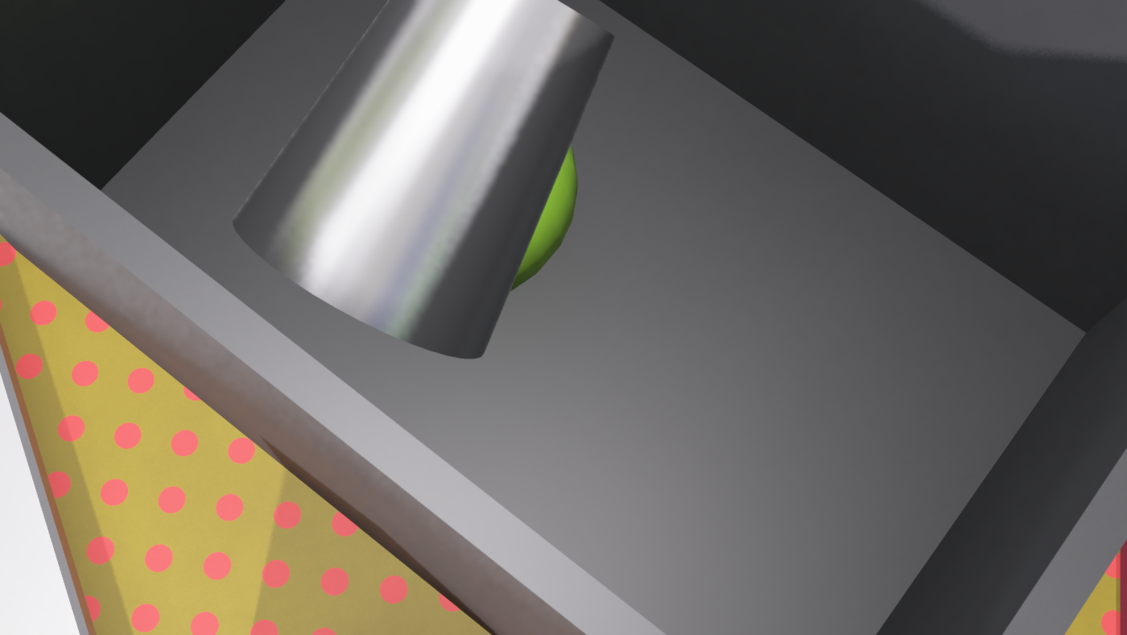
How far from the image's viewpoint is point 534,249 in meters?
0.41

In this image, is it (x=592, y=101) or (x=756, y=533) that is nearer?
(x=756, y=533)

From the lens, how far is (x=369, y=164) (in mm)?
327

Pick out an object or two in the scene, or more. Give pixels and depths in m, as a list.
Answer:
- cup (429,165): 0.326 m

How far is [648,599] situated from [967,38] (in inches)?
7.28

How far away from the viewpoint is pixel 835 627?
0.42 meters

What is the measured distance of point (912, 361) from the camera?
44.9 centimetres

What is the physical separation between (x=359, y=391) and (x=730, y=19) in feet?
0.54

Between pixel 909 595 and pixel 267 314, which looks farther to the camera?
pixel 267 314

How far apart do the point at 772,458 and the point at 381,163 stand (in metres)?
0.17

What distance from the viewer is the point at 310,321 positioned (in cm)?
45.2

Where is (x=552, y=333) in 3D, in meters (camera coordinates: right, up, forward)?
(-0.003, -0.005, 0.451)

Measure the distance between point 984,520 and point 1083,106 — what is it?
111 mm

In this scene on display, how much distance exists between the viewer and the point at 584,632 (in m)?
0.26

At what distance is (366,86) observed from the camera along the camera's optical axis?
13.05 inches

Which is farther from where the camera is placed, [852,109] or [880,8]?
[852,109]

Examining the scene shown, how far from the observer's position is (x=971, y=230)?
44.9 centimetres

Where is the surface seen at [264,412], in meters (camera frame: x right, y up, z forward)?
(-0.070, -0.022, 0.331)
